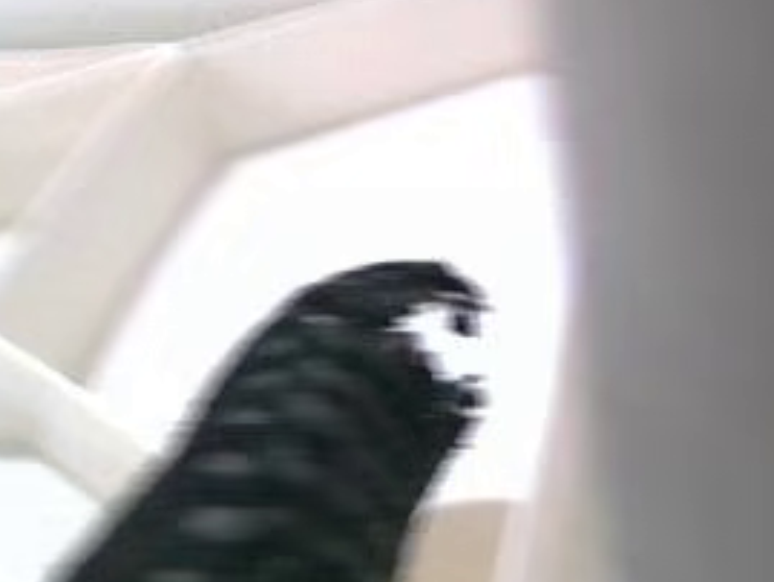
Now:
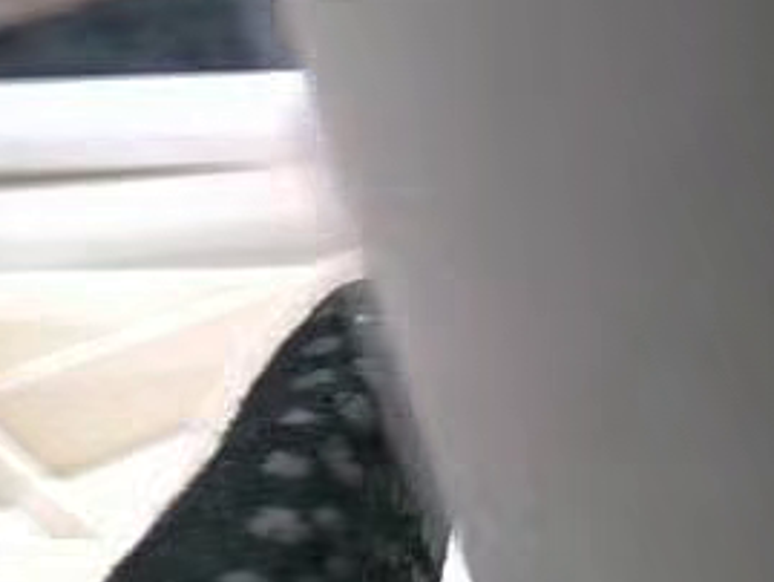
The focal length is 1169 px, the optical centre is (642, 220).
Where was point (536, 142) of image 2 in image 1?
out of view
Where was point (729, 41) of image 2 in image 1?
out of view
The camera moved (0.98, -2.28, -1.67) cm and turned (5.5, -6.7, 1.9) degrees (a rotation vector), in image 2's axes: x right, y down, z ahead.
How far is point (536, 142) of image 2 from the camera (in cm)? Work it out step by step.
Match in image 1: out of view, so can't triangulate
Depth ≈ 5.4 cm
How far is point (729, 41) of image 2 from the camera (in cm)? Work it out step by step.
Match in image 1: out of view, so can't triangulate
Depth ≈ 4.8 cm
